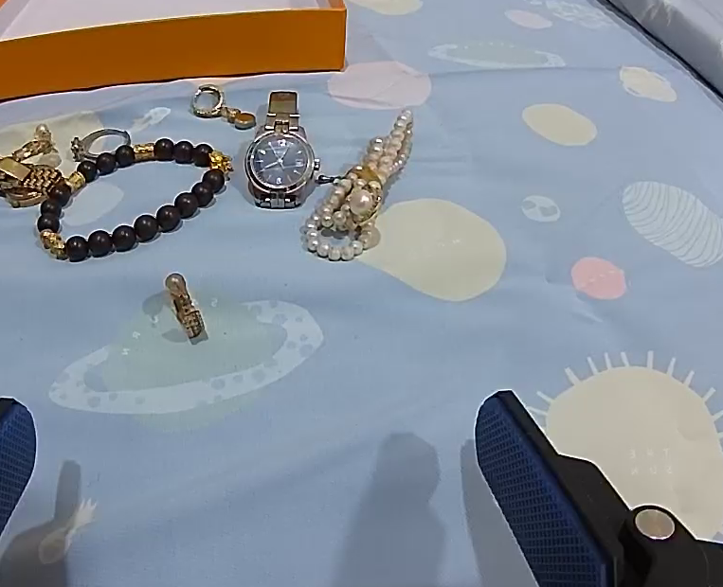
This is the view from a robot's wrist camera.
For this image, determine the depth of the point at column 623, row 303. A rough figure will do.
About 178 mm.
Say the depth of the point at column 320, row 520. A rough figure will do.
About 129 mm.
The point at column 198, row 67 nearer to the lens than the point at column 421, row 256?
Nope.
Ranking the point at column 185, row 42 and the point at column 568, row 231 by distance from the camera, which comes out farther?
The point at column 185, row 42.
At what distance from the camera does the point at column 31, row 436 appear? A rough figure will do.
About 102 mm.
Give the 3D distance separating the point at column 320, row 520 and the point at column 623, row 303. A rough figure will do.
About 116 mm.
